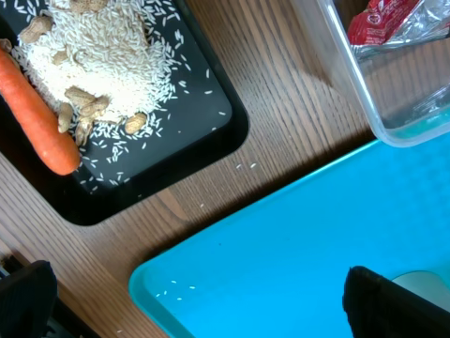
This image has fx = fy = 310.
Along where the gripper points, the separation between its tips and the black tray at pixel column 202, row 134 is 0.19 m.
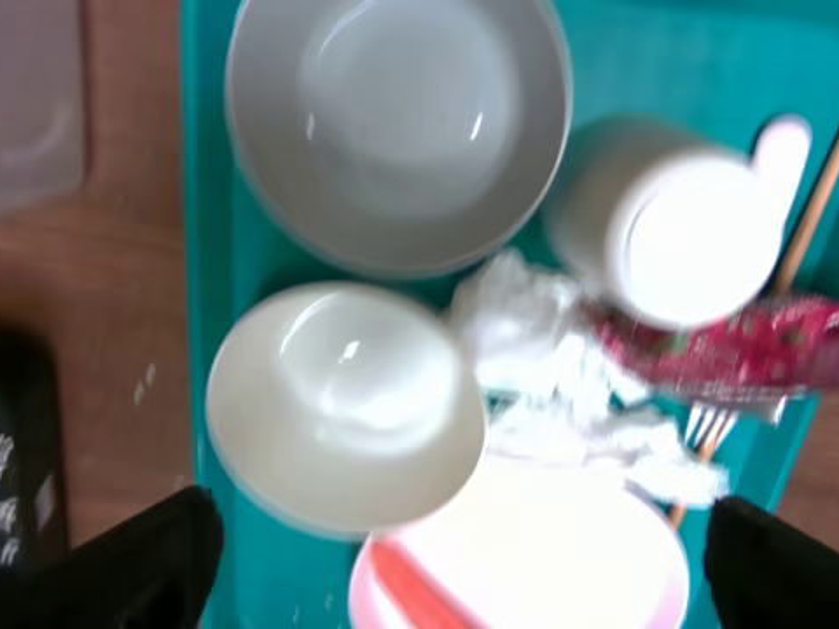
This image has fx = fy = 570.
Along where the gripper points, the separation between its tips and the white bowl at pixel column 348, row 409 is 0.17 m.
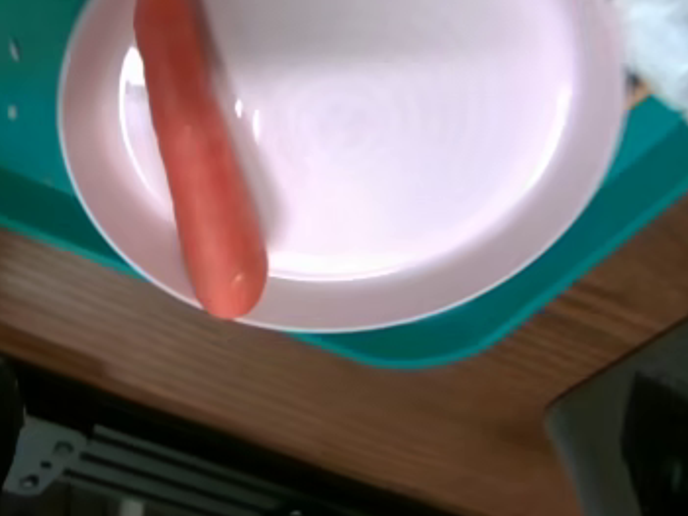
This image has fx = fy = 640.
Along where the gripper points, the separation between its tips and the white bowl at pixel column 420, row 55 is 0.14 m.
